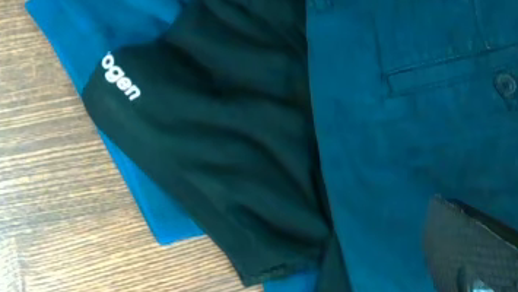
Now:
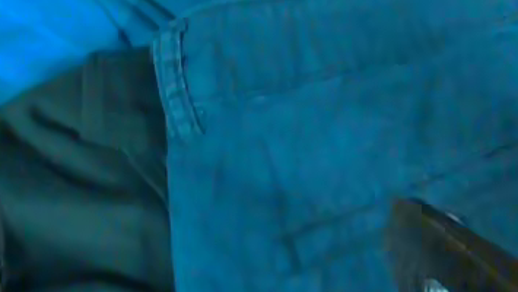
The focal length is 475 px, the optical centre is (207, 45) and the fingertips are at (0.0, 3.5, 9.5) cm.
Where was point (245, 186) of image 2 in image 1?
[358, 41]
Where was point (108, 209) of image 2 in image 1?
[264, 56]
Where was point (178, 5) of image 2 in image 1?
out of view
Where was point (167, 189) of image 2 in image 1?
[305, 41]
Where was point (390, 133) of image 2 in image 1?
[463, 15]
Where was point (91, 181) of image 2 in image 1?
[254, 39]
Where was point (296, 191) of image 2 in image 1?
[392, 48]
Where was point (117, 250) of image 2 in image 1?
[270, 80]
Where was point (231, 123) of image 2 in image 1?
[350, 0]
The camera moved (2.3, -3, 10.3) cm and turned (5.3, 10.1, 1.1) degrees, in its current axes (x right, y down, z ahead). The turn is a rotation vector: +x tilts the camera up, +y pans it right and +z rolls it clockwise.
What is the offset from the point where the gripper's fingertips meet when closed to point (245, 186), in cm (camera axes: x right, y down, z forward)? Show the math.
In image 1: (358, 41)
Lens distortion: small
With the camera's turn undone = (358, 41) rotated by (-5.3, -10.1, -1.1) degrees = (270, 82)
Disparity in y = 82 − 186 = -104 px
Pixels from centre = 82 − 45 = 37 px
Depth = (focal length × move down − pixels from centre × move ahead) ÷ disparity = (475 × (-3) − 37 × 10.3) ÷ (-104) = (-1425 − 381.1) ÷ (-104) = -1806.1 ÷ (-104) = 17.4 cm
Right of the camera = (x − centre x) × depth ÷ focal length = (245 − 207) × 17.4 ÷ 475 = 1.4 cm
Down from the camera = (y − centre y) × depth ÷ focal length = (186 − 45) × 17.4 ÷ 475 = 5.2 cm
Offset = (right, down, depth) − fingertips = (1.4, 5.2, 17.4) − (0.0, 3.5, 9.5) = (1.4, 1.7, 7.9) cm
Between the fingers? no
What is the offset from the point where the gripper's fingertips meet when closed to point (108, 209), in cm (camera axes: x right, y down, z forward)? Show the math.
In image 1: (264, 56)
Lens distortion: small
With the camera's turn undone = (264, 56) rotated by (-5.3, -10.1, -1.1) degrees = (181, 100)
Disparity in y = 100 − 209 = -109 px
Pixels from centre = 100 − 45 = 55 px
Depth = (focal length × move down − pixels from centre × move ahead) ÷ disparity = (475 × (-3) − 55 × 10.3) ÷ (-109) = (-1425 − 566.5) ÷ (-109) = -1991.5 ÷ (-109) = 18.3 cm
Right of the camera = (x − centre x) × depth ÷ focal length = (108 − 207) × 18.3 ÷ 475 = -3.8 cm
Down from the camera = (y − centre y) × depth ÷ focal length = (209 − 45) × 18.3 ÷ 475 = 6.3 cm
Offset = (right, down, depth) − fingertips = (-3.8, 6.3, 18.3) − (0.0, 3.5, 9.5) = (-3.8, 2.8, 8.8) cm
Between the fingers? no
